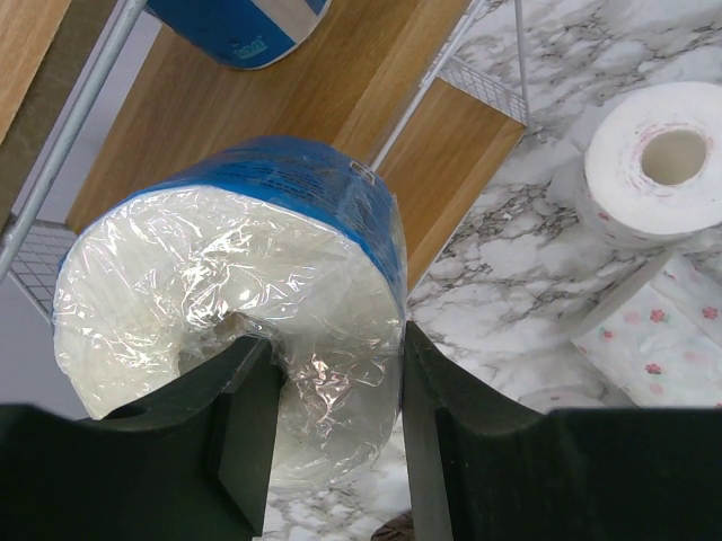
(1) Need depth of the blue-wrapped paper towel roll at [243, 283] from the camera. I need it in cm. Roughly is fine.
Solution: The blue-wrapped paper towel roll at [243, 283] sits about 12 cm away.
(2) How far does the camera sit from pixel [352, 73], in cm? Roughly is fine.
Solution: 25 cm from the camera.
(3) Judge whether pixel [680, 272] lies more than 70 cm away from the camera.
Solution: no
